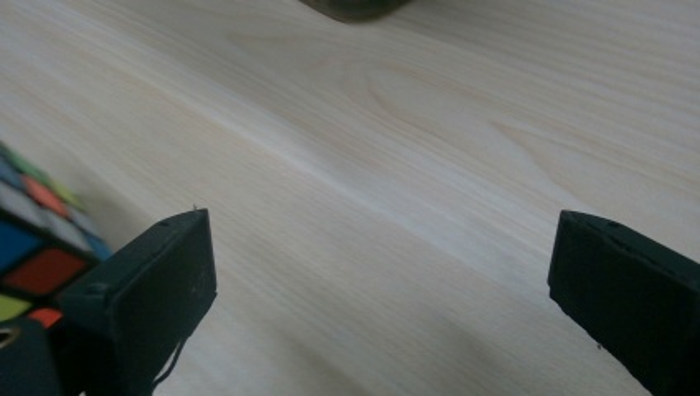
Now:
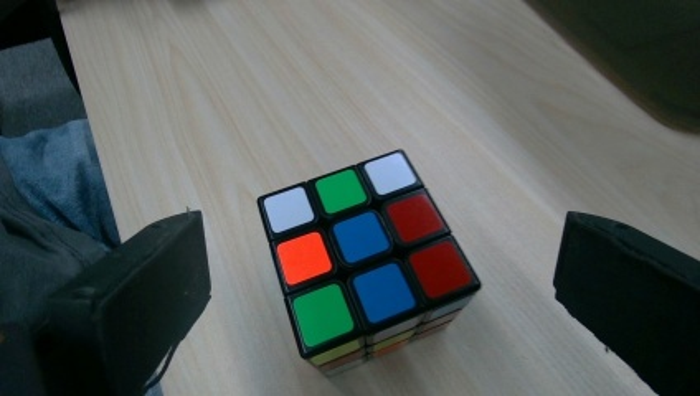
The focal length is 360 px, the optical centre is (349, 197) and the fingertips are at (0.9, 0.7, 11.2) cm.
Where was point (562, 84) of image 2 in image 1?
[253, 14]
